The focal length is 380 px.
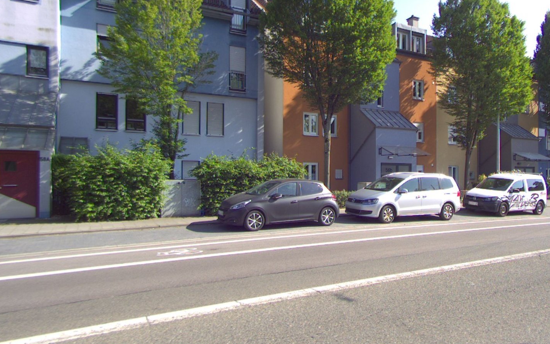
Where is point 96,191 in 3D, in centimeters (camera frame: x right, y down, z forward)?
(-557, 59, 1235)

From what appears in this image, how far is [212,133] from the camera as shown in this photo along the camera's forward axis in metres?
18.3

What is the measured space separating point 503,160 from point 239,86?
60.3 feet

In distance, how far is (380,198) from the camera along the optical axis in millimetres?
12992

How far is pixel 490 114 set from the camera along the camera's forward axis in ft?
73.9

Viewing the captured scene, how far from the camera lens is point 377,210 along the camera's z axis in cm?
1296

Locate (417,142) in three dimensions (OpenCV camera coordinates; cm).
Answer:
(946, -186, 2447)

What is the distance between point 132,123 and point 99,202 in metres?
9.14

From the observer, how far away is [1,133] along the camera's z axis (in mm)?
12696

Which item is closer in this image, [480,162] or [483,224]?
[483,224]

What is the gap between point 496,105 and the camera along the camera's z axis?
2050cm

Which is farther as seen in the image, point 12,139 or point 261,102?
point 261,102

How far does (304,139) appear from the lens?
21140 millimetres

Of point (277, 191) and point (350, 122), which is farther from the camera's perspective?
point (350, 122)

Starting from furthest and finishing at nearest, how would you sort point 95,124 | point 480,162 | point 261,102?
point 480,162
point 261,102
point 95,124

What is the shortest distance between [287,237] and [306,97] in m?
9.57

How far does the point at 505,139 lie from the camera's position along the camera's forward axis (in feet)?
80.5

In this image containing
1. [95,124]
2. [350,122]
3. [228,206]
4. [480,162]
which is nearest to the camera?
[228,206]

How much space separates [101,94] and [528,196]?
1925 centimetres

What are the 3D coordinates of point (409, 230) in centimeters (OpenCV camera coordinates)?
(373, 156, 1028)

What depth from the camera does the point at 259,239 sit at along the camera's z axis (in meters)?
9.32

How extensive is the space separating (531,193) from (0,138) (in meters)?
20.8

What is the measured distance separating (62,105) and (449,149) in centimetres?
2288
